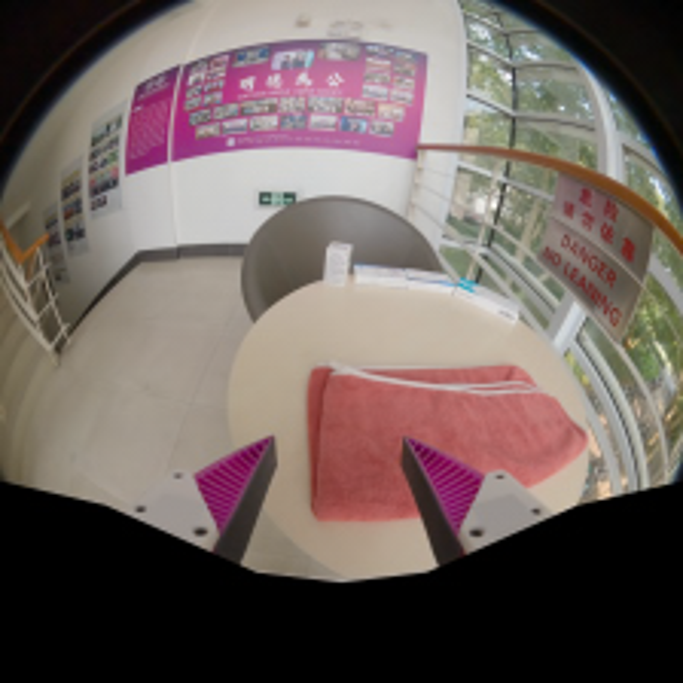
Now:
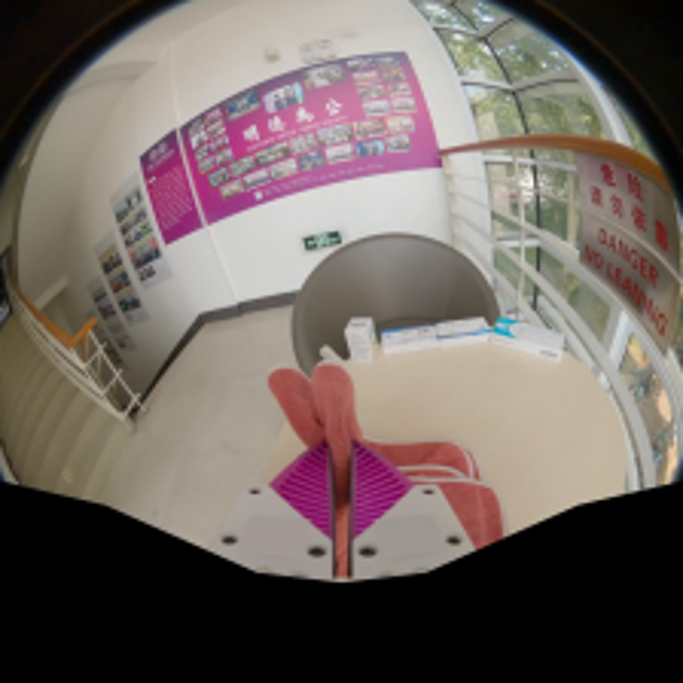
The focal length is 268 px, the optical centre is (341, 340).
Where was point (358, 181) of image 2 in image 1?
[330, 151]
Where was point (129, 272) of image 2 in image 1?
[83, 200]
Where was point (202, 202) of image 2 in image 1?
[174, 138]
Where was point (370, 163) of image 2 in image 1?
[348, 138]
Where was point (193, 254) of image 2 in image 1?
[148, 189]
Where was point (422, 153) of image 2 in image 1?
[401, 143]
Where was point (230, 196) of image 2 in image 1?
[203, 137]
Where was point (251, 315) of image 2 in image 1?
[187, 260]
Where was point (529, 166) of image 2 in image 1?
[500, 182]
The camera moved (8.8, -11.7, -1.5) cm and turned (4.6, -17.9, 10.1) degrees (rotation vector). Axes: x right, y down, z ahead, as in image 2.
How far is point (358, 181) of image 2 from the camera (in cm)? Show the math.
Same point in image 1: (330, 151)
Lens distortion: too large to triangulate
Depth by eye ≈ 189.6 cm
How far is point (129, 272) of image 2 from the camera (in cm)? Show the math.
Same point in image 1: (83, 200)
Lens distortion: too large to triangulate
Depth by eye ≈ 264.7 cm
